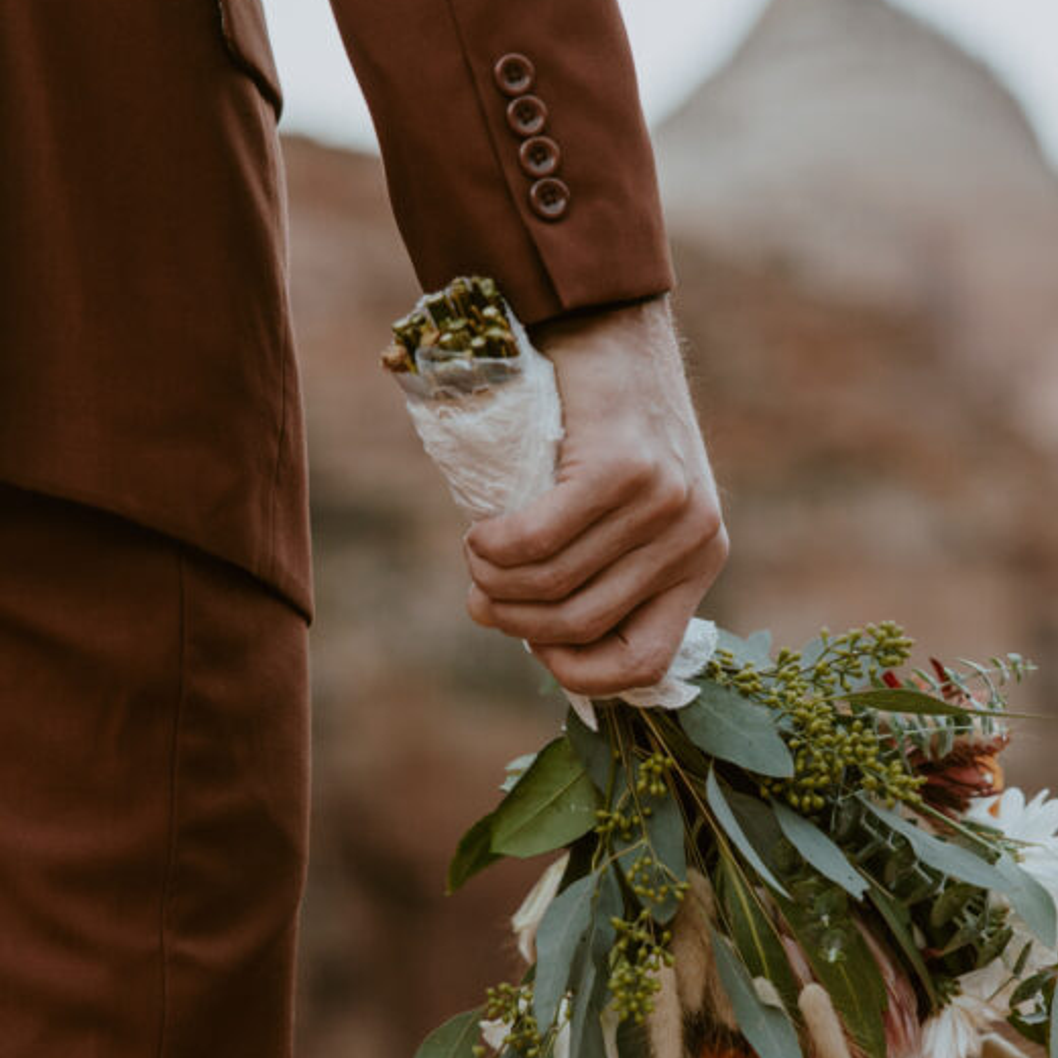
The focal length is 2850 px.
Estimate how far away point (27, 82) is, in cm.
97.1
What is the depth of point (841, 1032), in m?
1.04
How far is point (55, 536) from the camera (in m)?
0.98
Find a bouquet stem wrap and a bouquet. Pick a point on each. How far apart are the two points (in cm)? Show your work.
Bouquet stem wrap: pixel (503, 430), depth ≈ 95.3 cm
Bouquet: pixel (778, 979), depth ≈ 104.0 cm
Difference across the image ≈ 21.2 cm
Depth difference = 104.0 - 95.3 = 8.7 cm
Straight-line distance = √(difference across the image² + depth difference²) = √(21.2² + 8.7²) = 22.9 cm
